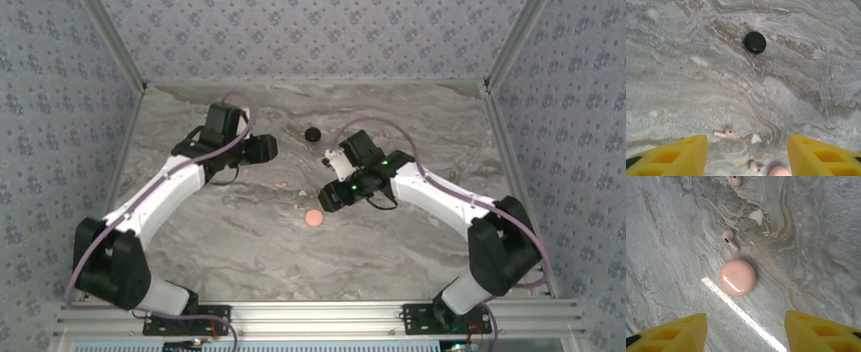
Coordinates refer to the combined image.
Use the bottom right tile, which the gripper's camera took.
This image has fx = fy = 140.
Operator: Follow the gripper's pointing line: does it get within 37 mm of the charging case near (737, 277)?
Robot: yes
Operator: Ignoring left-right and up-down, how far ahead of the fingers along the tool axis is the white fleck near (755, 215) (millimeters)? Leave out the unit.
Robot: 136
Operator: In this picture, the white fleck near (755, 215) is left of the gripper or right?
Robot: right
Operator: From the tips of the fingers, how far forward along the approach axis is the charging case near (737, 277) (millimeters)? Leave out the unit.
Robot: 86
